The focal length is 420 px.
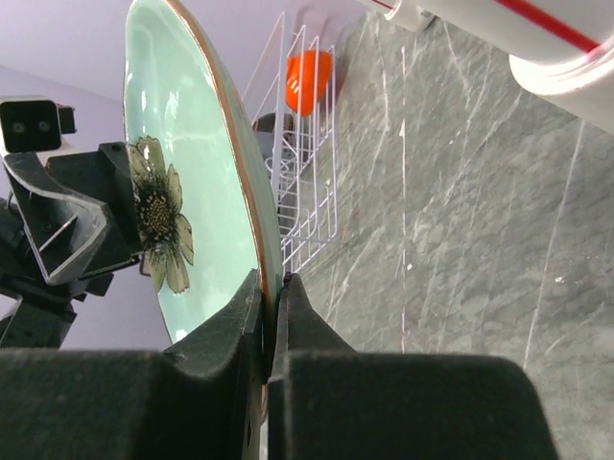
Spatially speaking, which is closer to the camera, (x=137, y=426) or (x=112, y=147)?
(x=137, y=426)

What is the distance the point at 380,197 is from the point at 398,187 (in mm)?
33

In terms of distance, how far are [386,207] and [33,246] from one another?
1.097 feet

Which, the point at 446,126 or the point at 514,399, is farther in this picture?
the point at 446,126

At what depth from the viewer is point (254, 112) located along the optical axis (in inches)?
35.34

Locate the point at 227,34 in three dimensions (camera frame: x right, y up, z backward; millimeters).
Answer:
(-139, 344, -721)

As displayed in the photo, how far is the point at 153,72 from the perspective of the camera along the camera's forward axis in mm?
208

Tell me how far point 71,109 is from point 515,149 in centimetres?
35.6

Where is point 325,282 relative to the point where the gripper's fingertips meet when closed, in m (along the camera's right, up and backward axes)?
(0.036, -0.051, -0.405)

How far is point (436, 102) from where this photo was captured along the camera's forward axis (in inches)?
16.61

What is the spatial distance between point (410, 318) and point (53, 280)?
0.288 metres

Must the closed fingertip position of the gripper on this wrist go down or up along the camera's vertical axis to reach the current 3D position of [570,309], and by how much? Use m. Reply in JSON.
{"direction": "down", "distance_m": 0.029}

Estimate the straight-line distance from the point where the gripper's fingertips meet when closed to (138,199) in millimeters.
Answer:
157

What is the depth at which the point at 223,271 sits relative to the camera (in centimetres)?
20.9

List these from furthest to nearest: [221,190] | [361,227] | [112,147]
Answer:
[361,227], [112,147], [221,190]

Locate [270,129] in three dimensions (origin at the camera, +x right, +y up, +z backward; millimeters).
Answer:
(-69, 184, -763)

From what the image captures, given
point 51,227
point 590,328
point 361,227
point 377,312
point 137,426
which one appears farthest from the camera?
point 361,227

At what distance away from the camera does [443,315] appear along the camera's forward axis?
34.4 centimetres

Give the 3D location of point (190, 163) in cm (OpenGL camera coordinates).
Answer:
(-6.0, 3.5, -21.3)

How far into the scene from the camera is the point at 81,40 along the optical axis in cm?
76.1

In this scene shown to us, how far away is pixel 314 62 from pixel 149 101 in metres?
0.479

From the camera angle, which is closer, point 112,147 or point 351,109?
point 112,147

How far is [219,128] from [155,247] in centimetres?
12.2

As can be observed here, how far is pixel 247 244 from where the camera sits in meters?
0.180

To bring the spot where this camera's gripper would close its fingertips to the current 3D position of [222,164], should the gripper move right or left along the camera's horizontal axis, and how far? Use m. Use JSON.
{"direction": "left", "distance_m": 0.026}

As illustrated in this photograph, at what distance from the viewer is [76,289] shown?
14.91 inches

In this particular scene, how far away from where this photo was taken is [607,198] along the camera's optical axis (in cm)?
24.6
